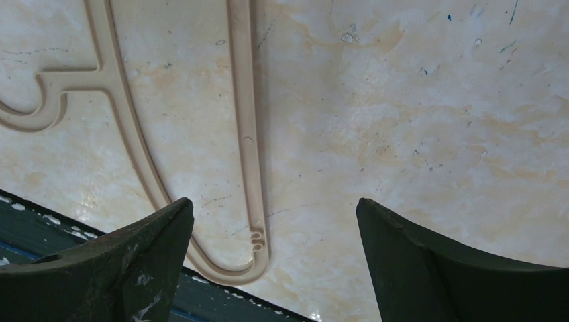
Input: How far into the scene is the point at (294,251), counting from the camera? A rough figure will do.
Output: The camera is 0.28 m from the point at (294,251).
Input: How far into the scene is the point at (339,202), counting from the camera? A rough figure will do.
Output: The camera is 0.25 m from the point at (339,202).
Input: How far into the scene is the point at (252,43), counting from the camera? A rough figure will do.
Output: The camera is 0.20 m from the point at (252,43).
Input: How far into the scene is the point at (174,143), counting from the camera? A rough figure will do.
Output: The camera is 0.24 m from the point at (174,143).
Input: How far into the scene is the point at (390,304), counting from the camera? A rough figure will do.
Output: The camera is 0.11 m from the point at (390,304).
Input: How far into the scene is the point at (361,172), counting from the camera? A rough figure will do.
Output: The camera is 0.24 m from the point at (361,172).
